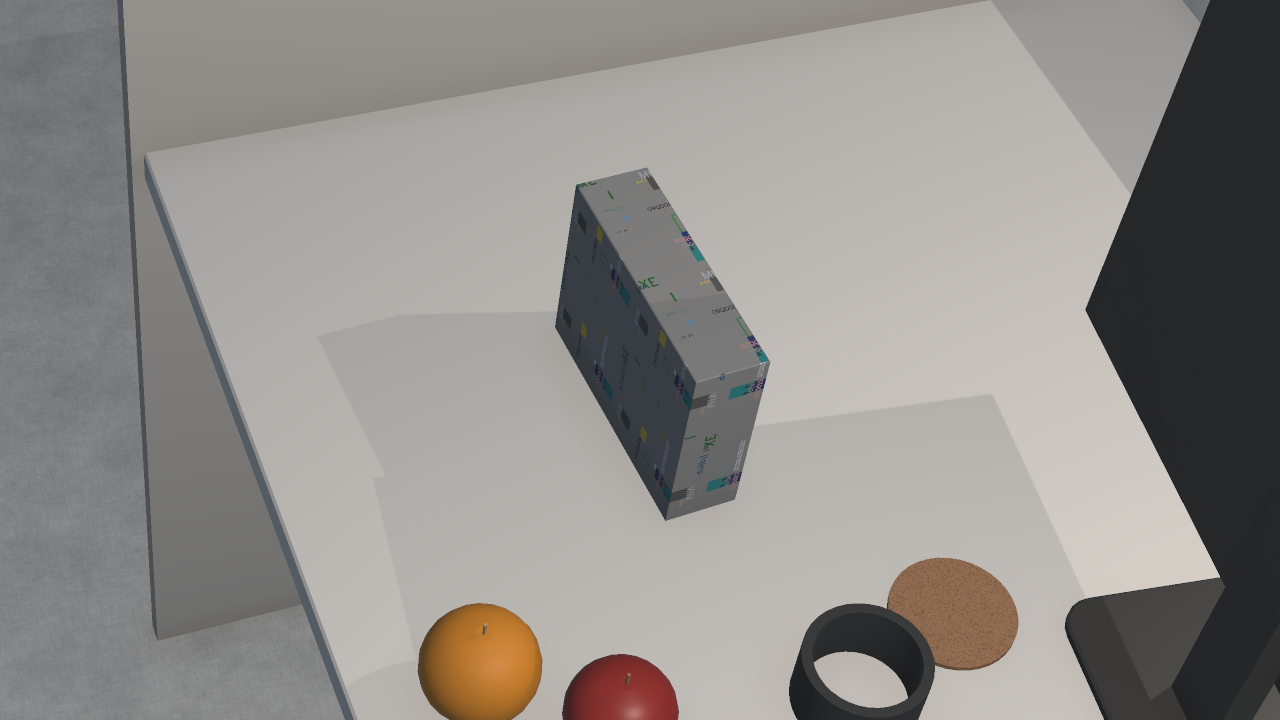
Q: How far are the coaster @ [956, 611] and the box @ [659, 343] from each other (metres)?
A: About 0.29 metres
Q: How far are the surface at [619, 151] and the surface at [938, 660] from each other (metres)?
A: About 0.53 metres
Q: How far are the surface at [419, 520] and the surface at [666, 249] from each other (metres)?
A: About 0.26 metres
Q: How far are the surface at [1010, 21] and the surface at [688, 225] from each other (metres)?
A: About 0.42 metres
